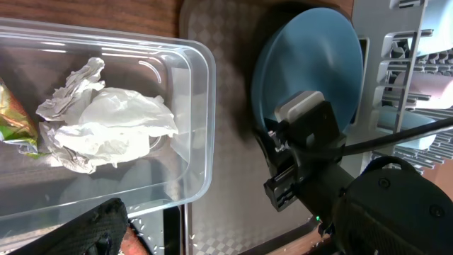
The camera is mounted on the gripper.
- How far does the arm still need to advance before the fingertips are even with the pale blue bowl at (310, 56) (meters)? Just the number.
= 0.287
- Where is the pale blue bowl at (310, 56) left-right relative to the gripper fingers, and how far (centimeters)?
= right: 12.3
